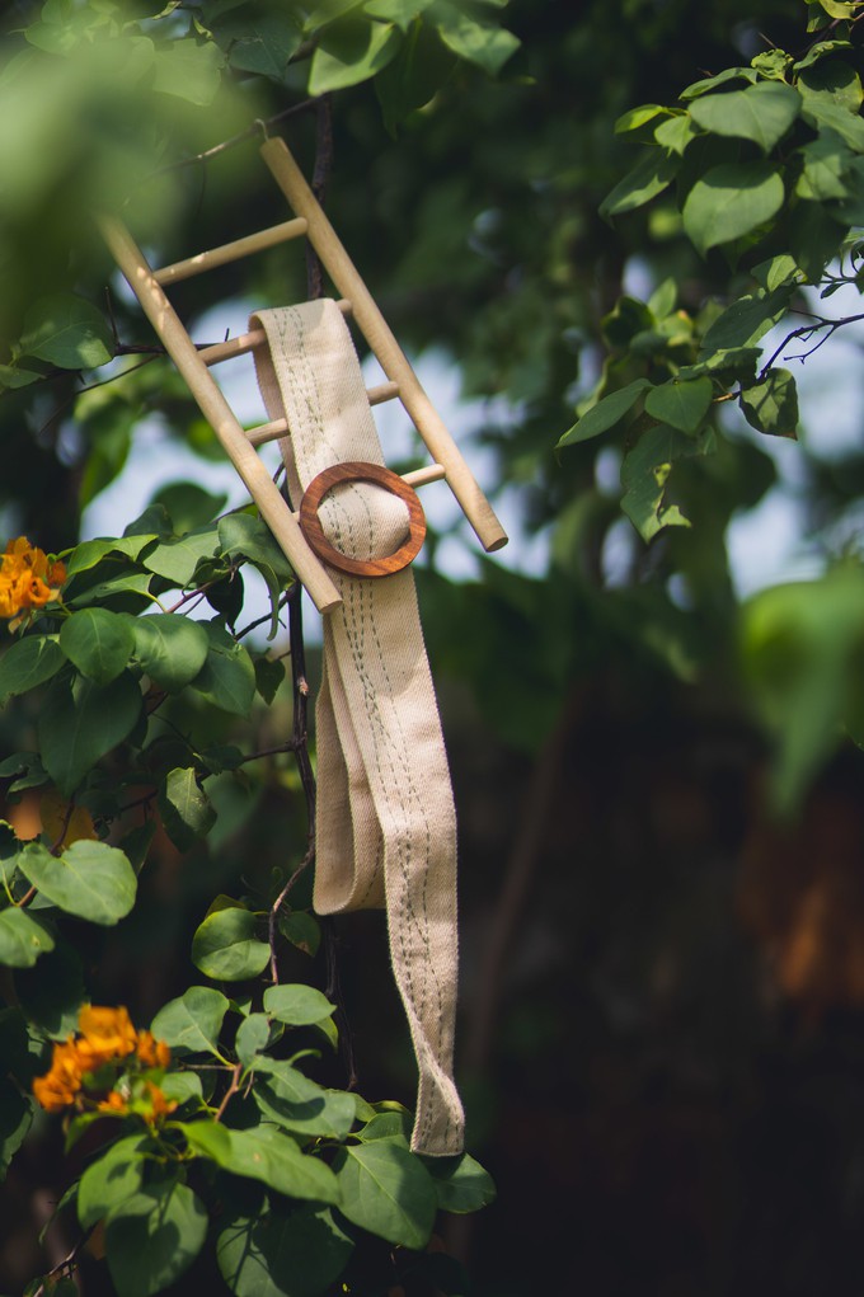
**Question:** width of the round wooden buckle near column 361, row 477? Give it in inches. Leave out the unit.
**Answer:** 2.7

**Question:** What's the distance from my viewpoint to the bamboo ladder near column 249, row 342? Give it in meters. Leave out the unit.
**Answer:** 1.062

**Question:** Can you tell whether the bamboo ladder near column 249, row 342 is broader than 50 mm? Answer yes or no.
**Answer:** Yes.

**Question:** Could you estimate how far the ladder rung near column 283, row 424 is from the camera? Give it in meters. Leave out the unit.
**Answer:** 1.050

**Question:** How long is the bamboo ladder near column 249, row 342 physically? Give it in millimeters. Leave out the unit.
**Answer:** 277

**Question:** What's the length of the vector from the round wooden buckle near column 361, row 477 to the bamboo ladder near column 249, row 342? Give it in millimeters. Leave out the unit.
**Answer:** 107

